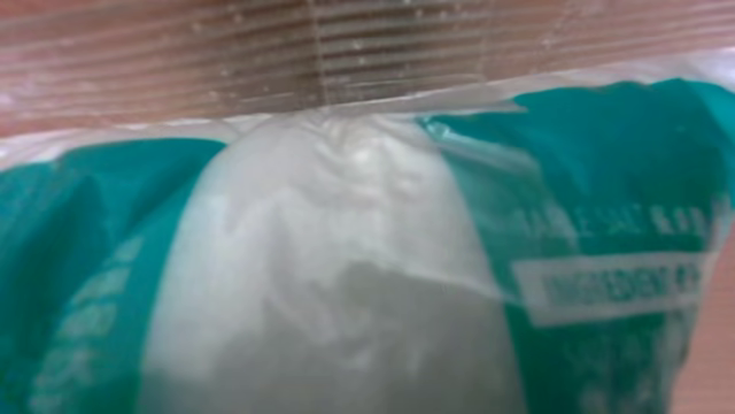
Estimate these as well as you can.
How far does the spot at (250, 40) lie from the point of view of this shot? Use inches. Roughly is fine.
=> 5
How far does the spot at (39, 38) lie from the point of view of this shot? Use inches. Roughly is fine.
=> 5
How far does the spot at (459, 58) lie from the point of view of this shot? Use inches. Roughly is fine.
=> 5
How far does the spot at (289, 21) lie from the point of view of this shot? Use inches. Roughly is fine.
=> 5
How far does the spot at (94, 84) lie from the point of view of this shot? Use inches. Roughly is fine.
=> 5
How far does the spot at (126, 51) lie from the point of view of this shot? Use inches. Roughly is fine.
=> 5
